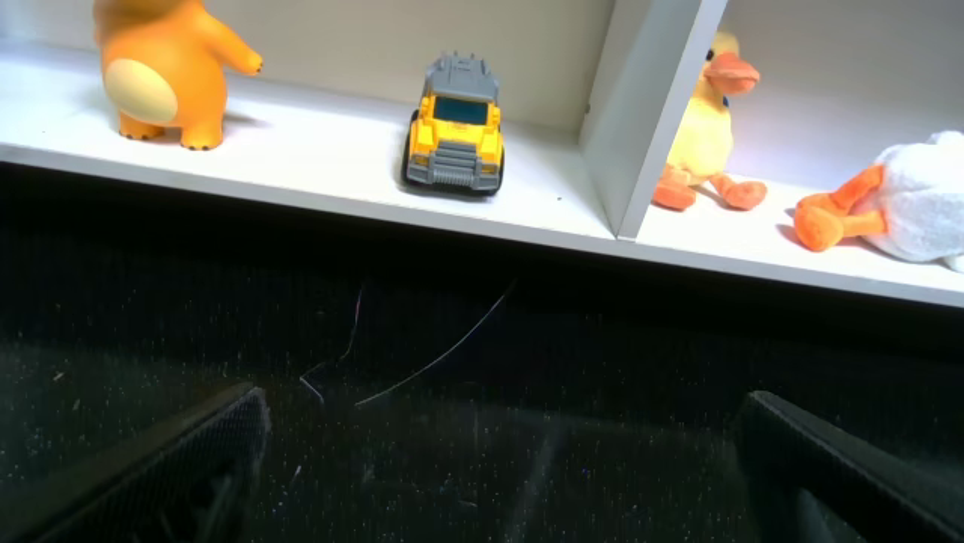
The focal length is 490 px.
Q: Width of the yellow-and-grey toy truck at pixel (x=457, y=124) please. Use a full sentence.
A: The real width of the yellow-and-grey toy truck at pixel (x=457, y=124) is roughly 5.8 centimetres.
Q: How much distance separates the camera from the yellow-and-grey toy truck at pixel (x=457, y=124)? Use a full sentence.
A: The distance from the camera to the yellow-and-grey toy truck at pixel (x=457, y=124) is 30.9 centimetres.
